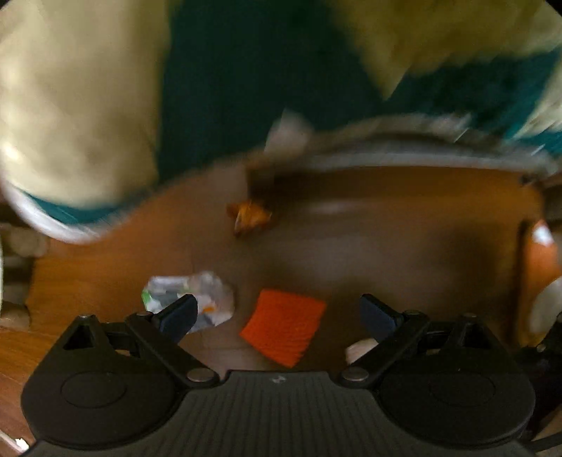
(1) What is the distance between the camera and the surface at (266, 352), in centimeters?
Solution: About 33.9 centimeters from the camera.
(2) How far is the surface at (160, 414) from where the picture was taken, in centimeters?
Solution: The camera is 4.0 centimeters from the surface at (160, 414).
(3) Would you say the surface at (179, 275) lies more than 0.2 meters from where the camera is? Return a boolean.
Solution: true
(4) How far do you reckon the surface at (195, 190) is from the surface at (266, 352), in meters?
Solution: approx 0.250 meters
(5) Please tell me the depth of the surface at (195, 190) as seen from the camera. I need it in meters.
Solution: Maybe 0.365 meters.
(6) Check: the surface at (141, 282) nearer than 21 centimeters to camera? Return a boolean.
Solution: false
